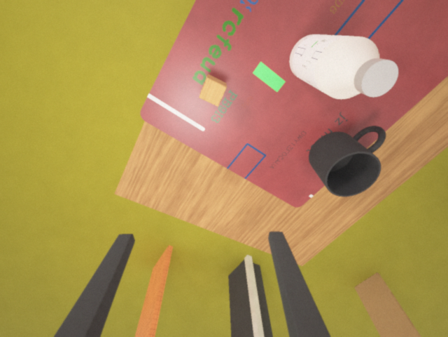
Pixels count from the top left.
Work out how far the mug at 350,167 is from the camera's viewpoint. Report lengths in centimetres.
41.8

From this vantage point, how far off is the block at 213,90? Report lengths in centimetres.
32.4

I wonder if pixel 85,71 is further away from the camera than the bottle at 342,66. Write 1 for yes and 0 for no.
1

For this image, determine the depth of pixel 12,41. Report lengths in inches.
43.8

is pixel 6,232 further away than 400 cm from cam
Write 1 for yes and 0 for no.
0

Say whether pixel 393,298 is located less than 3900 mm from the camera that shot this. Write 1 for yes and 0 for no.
1

